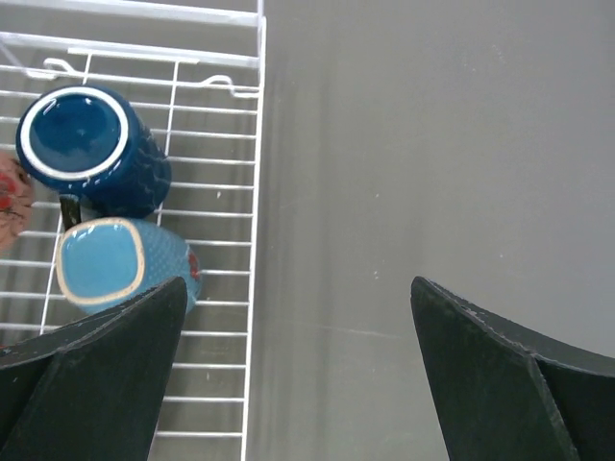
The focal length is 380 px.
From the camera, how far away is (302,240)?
0.389m

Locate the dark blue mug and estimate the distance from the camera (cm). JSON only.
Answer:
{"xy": [86, 144], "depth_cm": 26.0}

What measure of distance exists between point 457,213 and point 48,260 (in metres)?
0.422

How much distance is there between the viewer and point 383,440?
1.155ft

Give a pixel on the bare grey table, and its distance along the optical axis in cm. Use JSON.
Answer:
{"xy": [433, 193], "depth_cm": 41.6}

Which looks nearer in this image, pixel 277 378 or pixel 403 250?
pixel 277 378

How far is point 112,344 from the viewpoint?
9.2 cm

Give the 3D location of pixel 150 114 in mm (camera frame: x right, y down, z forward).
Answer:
(-169, -128, 404)

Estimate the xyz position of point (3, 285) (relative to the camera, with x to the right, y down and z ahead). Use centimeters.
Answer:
(-28.7, 4.9, 35.1)

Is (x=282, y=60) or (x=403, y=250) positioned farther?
(x=282, y=60)

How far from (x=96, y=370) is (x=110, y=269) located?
152mm

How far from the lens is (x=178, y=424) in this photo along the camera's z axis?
0.338 metres

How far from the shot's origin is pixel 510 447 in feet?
0.259

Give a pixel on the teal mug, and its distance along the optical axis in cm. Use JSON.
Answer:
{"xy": [110, 264], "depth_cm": 22.1}

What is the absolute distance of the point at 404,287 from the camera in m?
0.388

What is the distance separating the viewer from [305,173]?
40.6 centimetres

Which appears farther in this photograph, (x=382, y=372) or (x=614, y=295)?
(x=614, y=295)

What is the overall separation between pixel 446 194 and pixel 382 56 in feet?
0.608

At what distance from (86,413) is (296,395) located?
0.298m

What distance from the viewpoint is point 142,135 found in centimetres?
28.2
